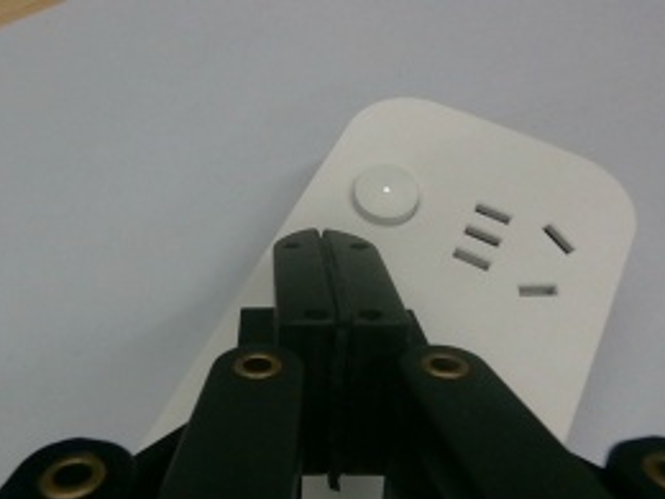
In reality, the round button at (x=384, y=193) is 1.4 centimeters wide.
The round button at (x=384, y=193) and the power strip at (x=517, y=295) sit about 3.6 centimeters from each other.
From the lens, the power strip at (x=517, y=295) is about 11.3 centimeters away.
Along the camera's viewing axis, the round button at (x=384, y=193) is 12.3 centimeters out.
